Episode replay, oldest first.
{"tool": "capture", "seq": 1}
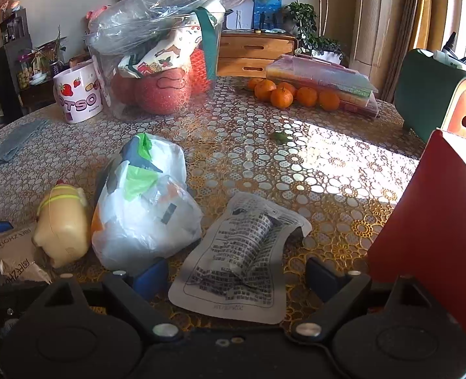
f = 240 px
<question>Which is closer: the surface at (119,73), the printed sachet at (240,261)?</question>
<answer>the printed sachet at (240,261)</answer>
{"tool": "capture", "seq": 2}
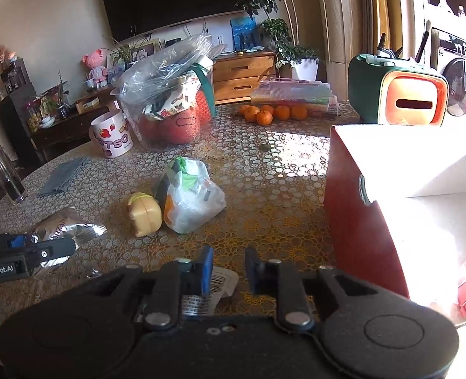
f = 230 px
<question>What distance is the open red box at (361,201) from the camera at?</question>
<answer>about 0.160 m</answer>
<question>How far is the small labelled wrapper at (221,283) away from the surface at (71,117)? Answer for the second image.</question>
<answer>about 2.229 m</answer>
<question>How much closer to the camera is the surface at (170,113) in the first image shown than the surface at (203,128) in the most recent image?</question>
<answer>0.182 m</answer>
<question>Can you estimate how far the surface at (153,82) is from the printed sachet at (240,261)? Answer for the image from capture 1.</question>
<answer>about 0.279 m</answer>
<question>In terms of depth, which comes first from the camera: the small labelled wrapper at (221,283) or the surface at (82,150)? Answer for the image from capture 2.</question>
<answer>the small labelled wrapper at (221,283)</answer>
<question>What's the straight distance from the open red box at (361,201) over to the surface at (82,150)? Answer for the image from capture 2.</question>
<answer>about 0.718 m</answer>
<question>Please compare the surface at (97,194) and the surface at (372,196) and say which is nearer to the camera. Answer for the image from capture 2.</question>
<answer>the surface at (372,196)</answer>
